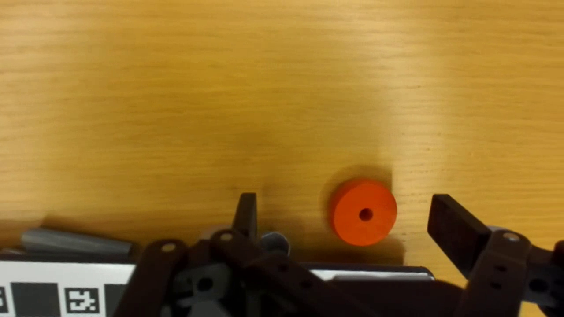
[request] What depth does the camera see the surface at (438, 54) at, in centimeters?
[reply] Roughly 16.6 centimeters.
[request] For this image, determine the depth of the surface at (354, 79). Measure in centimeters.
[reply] Estimated at 16.4 centimeters.
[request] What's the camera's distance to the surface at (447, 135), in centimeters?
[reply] Looks like 17.8 centimeters.
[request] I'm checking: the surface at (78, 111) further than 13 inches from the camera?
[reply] no
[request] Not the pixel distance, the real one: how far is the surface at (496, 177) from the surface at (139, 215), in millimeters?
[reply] About 201 millimeters.
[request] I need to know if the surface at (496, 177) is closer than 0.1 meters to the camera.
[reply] no
